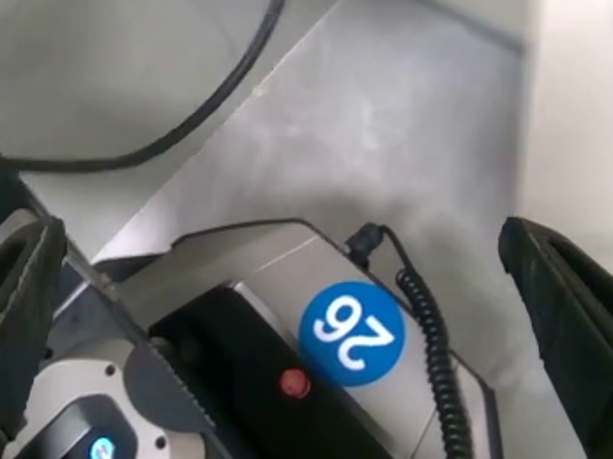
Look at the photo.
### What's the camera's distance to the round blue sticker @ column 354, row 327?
52.5cm

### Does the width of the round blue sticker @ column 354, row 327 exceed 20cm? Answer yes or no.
No

